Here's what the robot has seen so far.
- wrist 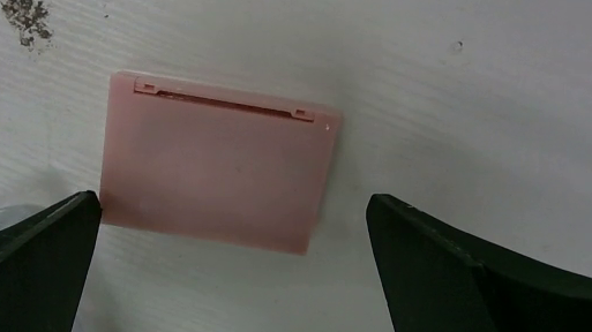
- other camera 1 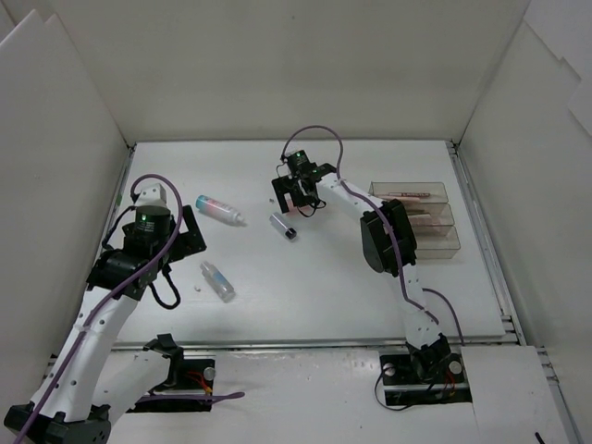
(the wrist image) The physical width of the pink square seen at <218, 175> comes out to 5.4 centimetres.
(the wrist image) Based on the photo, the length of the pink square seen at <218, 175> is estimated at 7.7 centimetres.
